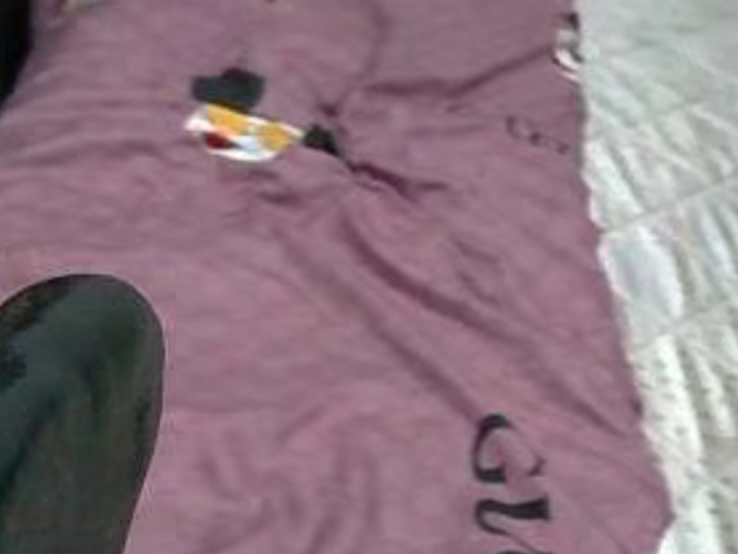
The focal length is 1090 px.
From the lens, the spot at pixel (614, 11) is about 106 centimetres away.
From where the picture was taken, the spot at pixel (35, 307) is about 9 centimetres away.
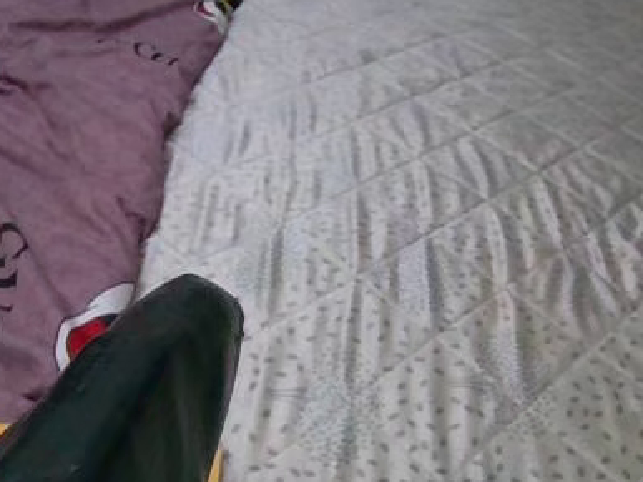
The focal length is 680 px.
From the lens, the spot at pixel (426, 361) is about 53 centimetres away.
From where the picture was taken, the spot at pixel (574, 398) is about 51 centimetres away.
